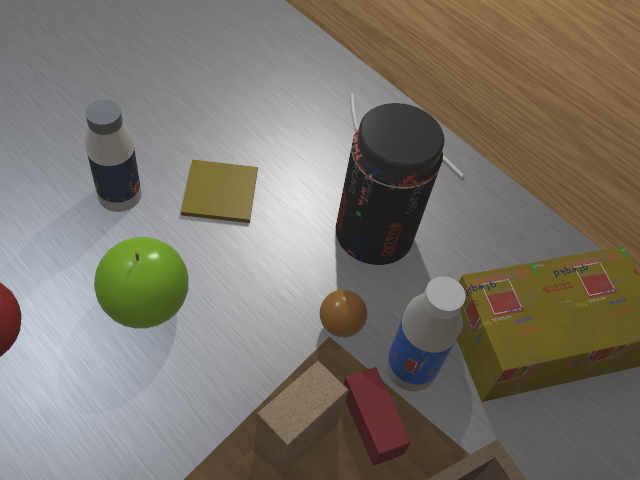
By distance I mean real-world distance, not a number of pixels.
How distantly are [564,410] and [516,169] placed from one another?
1.321 ft

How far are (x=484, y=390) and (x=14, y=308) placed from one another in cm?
40.1

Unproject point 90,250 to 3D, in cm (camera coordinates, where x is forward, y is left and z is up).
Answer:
(69.7, 21.7, -1.0)

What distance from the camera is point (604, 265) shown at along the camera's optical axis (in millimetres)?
666

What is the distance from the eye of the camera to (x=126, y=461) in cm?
58.9

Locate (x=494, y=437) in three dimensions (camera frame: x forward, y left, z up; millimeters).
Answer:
(631, -149, -169)

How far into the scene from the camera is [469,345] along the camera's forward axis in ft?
2.145

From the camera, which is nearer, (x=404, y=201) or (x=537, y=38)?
(x=404, y=201)

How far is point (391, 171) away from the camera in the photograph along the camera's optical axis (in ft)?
1.982

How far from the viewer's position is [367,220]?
0.661 meters

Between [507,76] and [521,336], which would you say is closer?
[521,336]

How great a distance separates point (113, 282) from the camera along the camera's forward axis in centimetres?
60.5

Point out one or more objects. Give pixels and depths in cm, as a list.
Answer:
- tile (220,191): 74.4 cm
- jar (388,182): 61.1 cm

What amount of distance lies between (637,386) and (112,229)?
0.512 m

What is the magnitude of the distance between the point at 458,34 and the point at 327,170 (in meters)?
0.281

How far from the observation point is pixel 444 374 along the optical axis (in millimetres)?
660

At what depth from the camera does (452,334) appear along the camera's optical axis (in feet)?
1.880

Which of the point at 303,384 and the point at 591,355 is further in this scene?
the point at 591,355
